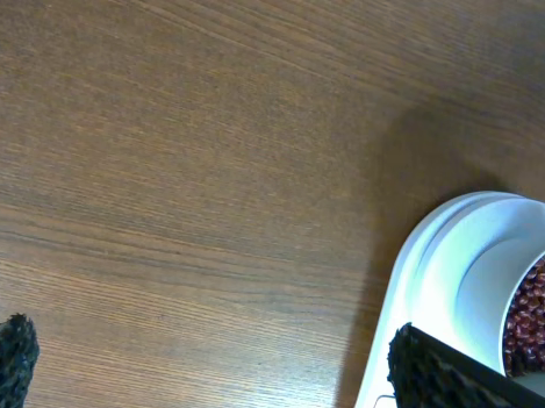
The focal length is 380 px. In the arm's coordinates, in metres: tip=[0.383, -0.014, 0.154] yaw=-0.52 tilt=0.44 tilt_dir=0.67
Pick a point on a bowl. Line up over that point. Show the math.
Bowl: pixel (496, 272)
Going straight down, the gripper lands at: (178, 248)
Error right in the image: about 0.191 m
Error up in the image: about -0.010 m
Image right, in the arm's axes = (cos(yaw), sin(yaw)) = (cos(-0.52), sin(-0.52)) = (0.868, -0.497)
Image up, in the arm's axes = (-sin(yaw), cos(yaw)) = (0.497, 0.868)
Move = error right * image right + error up * image up = 0.191 * (0.868, -0.497) + (-0.010) * (0.497, 0.868) = (0.161, -0.104) m
Target = tip + move = (0.383, -0.014) + (0.161, -0.104) = (0.544, -0.118) m
Length of the move = sqrt(0.161^2 + (-0.104)^2) = 0.192 m
Lined up already (within 0.02 m)? 0.192 >= 0.02, so no
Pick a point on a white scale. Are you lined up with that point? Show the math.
White scale: pixel (483, 219)
Going straight down, the gripper lands at: (178, 248)
Error right in the image: about 0.203 m
Error up in the image: about 0.022 m
Image right, in the arm's axes = (cos(yaw), sin(yaw)) = (cos(-0.52), sin(-0.52)) = (0.868, -0.497)
Image up, in the arm's axes = (-sin(yaw), cos(yaw)) = (0.497, 0.868)
Move = error right * image right + error up * image up = 0.203 * (0.868, -0.497) + 0.022 * (0.497, 0.868) = (0.187, -0.082) m
Target = tip + move = (0.383, -0.014) + (0.187, -0.082) = (0.570, -0.096) m
Length of the move = sqrt(0.187^2 + (-0.082)^2) = 0.204 m
Lined up (within 0.02 m)? 0.204 >= 0.02, so no
